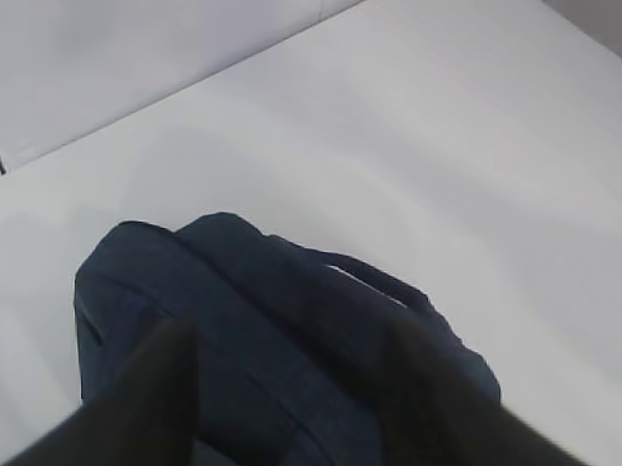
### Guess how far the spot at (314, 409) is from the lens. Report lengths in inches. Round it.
11in

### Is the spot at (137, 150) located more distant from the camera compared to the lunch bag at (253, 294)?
Yes

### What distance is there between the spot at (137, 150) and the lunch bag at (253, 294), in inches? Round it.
12in

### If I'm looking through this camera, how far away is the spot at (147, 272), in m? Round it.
0.30m

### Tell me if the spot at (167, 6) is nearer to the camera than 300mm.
No

